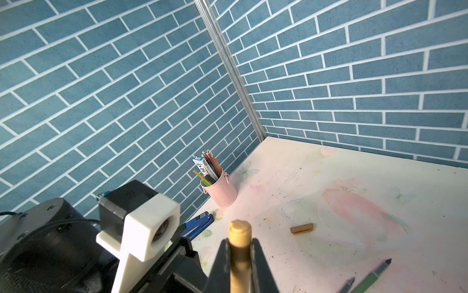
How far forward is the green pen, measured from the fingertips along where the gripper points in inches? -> 4.4
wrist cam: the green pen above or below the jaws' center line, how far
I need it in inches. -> down by 9.5
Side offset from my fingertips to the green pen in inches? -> right by 9.6
